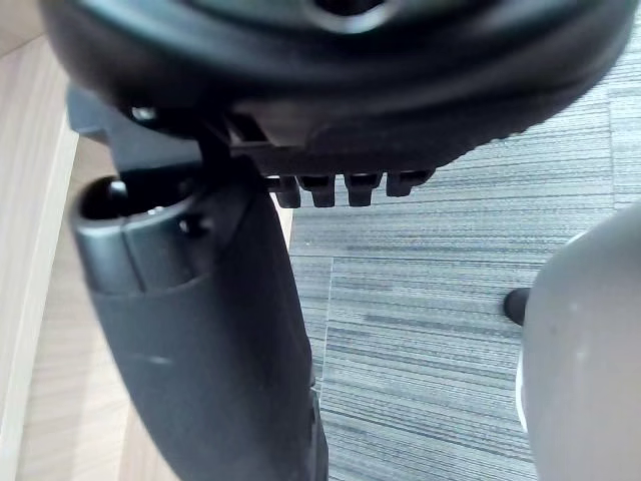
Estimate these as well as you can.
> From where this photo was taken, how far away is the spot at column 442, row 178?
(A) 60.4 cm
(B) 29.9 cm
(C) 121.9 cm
A
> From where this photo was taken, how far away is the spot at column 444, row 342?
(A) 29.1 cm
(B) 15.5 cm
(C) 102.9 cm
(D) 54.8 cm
D
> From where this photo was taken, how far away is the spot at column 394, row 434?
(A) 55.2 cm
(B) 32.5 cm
A
